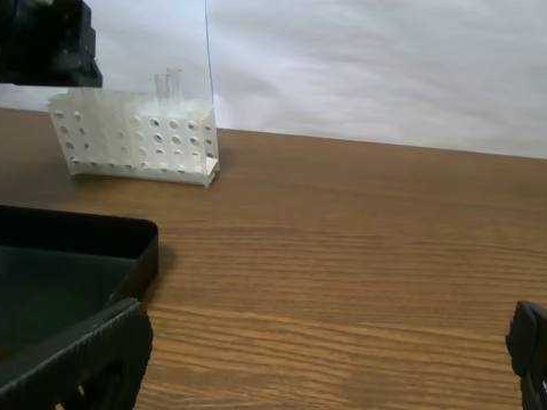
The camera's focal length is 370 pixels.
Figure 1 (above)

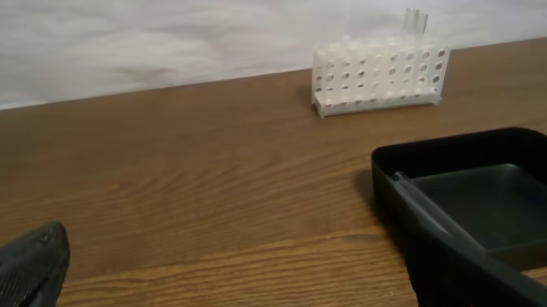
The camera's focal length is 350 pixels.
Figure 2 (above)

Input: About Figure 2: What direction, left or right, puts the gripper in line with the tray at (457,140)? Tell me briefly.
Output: Right, that's it.
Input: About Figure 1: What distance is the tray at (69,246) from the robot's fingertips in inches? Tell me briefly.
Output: Close to 13.5 in.
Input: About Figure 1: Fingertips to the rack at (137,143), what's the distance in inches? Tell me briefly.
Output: The gap is 16.8 in.
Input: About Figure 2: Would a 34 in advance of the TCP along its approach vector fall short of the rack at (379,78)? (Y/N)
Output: N
